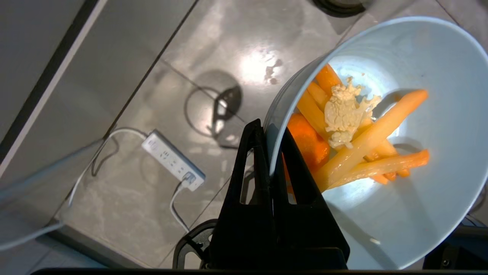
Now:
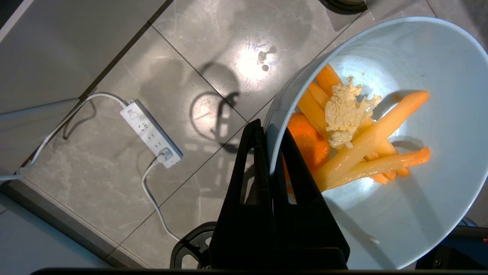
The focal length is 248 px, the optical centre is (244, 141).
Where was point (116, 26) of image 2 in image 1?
[130, 70]
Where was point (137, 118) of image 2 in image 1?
[157, 147]
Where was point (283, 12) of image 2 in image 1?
[284, 24]
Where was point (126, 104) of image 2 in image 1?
[146, 136]
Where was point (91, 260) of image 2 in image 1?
out of view
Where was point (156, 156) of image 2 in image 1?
[180, 181]
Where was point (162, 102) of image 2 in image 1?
[179, 128]
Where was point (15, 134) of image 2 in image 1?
[53, 183]
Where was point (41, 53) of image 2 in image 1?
[70, 113]
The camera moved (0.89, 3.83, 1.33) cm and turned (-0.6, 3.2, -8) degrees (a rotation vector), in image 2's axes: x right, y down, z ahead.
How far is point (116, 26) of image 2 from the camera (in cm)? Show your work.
In image 1: (130, 70)
Lens distortion: small
Corrected for the turn = (130, 70) rotated by (0.6, -3.2, 8) degrees = (124, 49)
Parallax in y = 49 − 26 = 23 px
Pixels from centre = 49 − 141 = -92 px
Depth = (focal length × move down − pixels from centre × move ahead) ÷ parallax = (248 × 3.83 − (-92) × 1.33) ÷ 23 = (949.84 − (-122.36)) ÷ 23 = 1072.2 ÷ 23 = 46.6 cm
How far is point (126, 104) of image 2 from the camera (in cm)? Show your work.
In image 1: (146, 136)
Lens distortion: small
Corrected for the turn = (146, 136) rotated by (0.6, -3.2, 8) degrees = (131, 118)
Parallax in y = 118 − 104 = 14 px
Pixels from centre = 118 − 141 = -23 px
Depth = (focal length × move down − pixels from centre × move ahead) ÷ parallax = (248 × 3.83 − (-23) × 1.33) ÷ 14 = (949.84 − (-30.59)) ÷ 14 = 980.43 ÷ 14 = 70.0 cm
